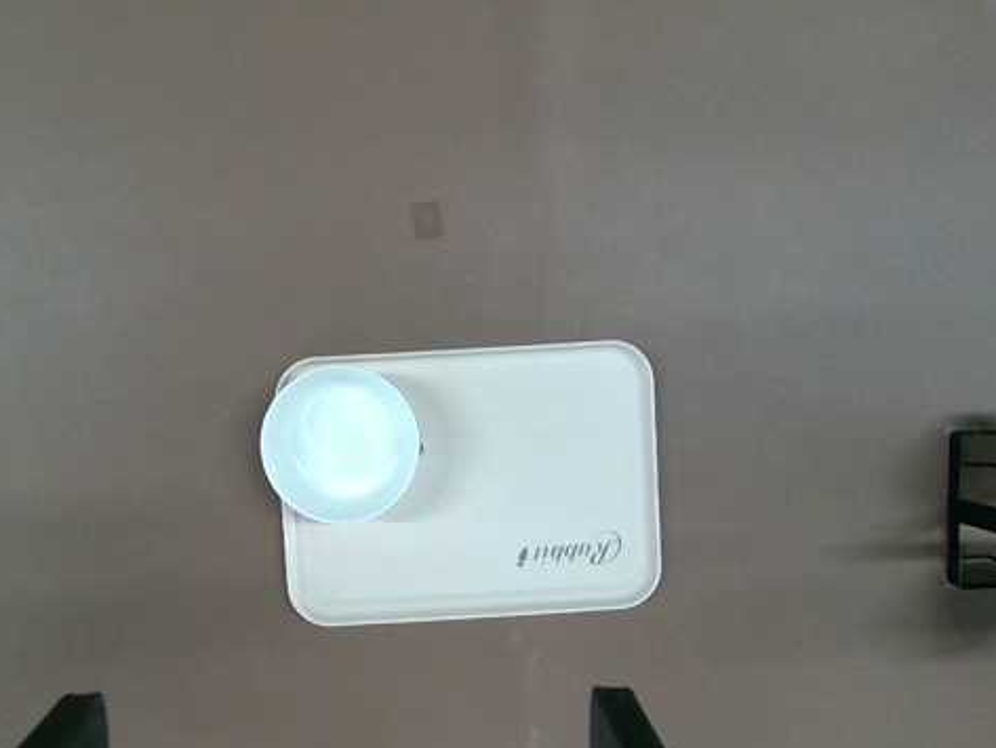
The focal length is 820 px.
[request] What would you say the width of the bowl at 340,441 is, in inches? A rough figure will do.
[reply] I'd put it at 5 in.
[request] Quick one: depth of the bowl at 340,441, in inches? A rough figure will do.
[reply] 25 in from the camera.
